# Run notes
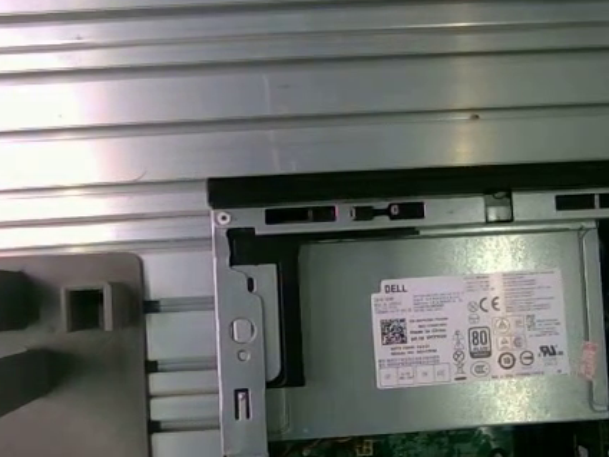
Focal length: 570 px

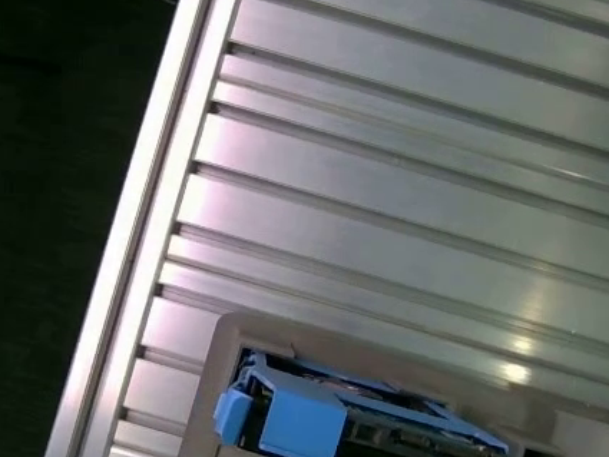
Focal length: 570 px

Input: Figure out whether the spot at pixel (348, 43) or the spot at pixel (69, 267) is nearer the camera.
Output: The spot at pixel (348, 43)
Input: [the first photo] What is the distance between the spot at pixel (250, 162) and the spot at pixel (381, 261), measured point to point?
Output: Approximately 7.2 inches
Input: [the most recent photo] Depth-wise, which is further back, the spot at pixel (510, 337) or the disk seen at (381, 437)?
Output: The spot at pixel (510, 337)
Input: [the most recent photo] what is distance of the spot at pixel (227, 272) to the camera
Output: Approximately 13.8 inches
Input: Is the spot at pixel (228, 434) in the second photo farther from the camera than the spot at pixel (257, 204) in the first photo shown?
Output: No
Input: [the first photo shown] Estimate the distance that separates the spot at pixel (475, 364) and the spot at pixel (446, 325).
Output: Approximately 0.7 inches
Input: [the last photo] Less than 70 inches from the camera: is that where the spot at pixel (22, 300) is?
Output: Yes
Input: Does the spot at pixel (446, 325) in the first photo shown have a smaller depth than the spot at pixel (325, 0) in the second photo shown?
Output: Yes
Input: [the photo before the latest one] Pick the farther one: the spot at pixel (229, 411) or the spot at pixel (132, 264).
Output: The spot at pixel (132, 264)
